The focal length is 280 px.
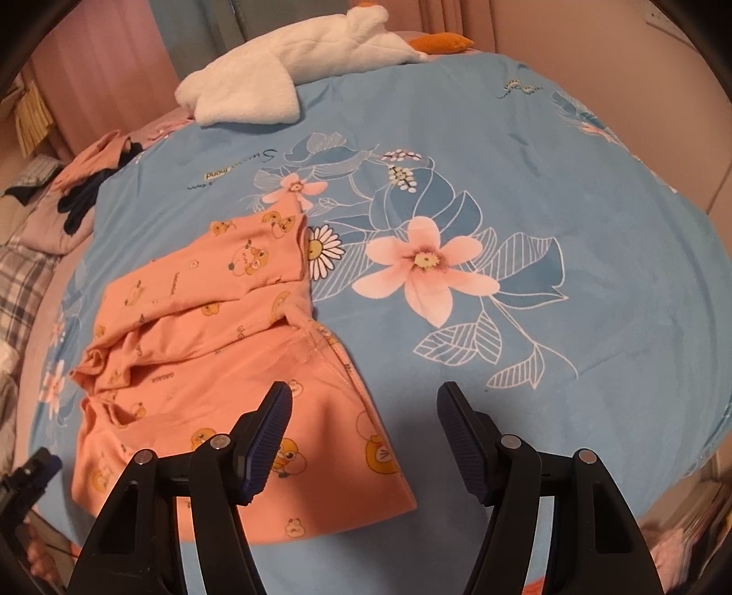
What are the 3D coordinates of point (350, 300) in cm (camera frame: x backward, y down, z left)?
(-21.4, -1.1, 1.1)

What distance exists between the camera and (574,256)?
7.79 inches

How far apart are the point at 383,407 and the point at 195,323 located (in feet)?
0.59

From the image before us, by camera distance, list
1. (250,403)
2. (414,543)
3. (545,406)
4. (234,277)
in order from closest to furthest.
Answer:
1. (414,543)
2. (545,406)
3. (250,403)
4. (234,277)

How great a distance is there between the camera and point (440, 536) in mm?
118

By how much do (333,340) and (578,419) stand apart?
172mm

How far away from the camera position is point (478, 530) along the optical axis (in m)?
0.12

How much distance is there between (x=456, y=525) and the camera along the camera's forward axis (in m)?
0.12

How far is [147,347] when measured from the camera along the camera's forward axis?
0.642 ft

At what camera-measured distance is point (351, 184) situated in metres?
0.30

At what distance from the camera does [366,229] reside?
251mm

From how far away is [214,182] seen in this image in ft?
1.28

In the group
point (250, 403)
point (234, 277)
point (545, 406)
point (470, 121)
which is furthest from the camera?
point (470, 121)

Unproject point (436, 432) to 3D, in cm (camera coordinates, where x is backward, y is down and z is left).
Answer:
(-15.2, 6.9, -4.2)

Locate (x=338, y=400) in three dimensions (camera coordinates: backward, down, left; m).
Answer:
(-0.158, 0.049, 0.015)

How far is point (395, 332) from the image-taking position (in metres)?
0.19

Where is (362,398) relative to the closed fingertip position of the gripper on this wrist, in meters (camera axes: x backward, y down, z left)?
(-0.034, 0.013, 0.003)

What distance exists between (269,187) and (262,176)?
1.65 inches

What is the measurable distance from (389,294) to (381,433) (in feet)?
0.34

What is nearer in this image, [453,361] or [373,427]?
[373,427]

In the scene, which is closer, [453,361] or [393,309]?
[453,361]

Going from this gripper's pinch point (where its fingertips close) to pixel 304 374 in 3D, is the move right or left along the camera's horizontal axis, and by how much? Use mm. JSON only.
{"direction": "left", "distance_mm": 39}

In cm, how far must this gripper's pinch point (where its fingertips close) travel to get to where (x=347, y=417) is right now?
3.3

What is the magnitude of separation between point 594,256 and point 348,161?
30.4 centimetres

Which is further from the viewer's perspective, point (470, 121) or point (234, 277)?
point (470, 121)

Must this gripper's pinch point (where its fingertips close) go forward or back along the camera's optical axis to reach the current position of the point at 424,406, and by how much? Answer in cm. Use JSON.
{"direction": "forward", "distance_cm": 3.3}

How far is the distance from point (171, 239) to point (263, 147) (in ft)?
0.77
